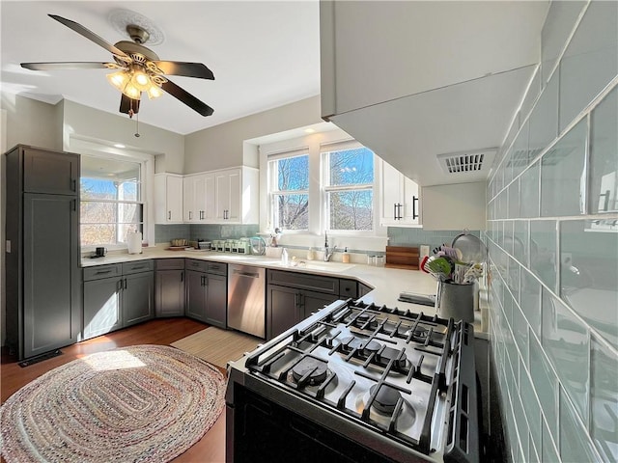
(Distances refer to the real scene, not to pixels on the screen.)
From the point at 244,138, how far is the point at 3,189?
2.65 m

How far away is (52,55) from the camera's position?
7.52ft

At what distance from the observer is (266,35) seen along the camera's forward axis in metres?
2.03

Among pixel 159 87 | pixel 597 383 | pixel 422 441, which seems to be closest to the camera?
pixel 597 383

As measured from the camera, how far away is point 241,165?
3605 mm

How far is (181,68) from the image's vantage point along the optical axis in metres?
1.81

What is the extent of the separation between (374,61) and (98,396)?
2.78m

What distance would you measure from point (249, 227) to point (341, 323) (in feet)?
10.1

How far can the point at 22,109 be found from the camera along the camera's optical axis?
2.90 meters

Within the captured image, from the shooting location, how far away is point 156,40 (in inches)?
81.9

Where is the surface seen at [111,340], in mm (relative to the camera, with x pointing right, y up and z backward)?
(-2235, -1241, -2922)

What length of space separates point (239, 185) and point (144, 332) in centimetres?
219

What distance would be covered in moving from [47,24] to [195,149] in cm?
228

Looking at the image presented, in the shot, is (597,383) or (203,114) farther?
(203,114)

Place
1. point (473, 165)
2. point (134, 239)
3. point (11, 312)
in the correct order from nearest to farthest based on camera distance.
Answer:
point (473, 165) → point (11, 312) → point (134, 239)

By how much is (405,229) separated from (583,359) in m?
2.55

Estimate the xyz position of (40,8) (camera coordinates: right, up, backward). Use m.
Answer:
(-1.88, 1.57, -1.81)

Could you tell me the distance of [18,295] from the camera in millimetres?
2492

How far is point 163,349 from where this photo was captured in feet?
8.83

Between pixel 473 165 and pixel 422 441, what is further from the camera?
pixel 473 165

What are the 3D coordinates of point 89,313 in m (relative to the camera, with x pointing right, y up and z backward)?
(-2.49, -0.94, -2.93)

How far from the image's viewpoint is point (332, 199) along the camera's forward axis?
10.7ft
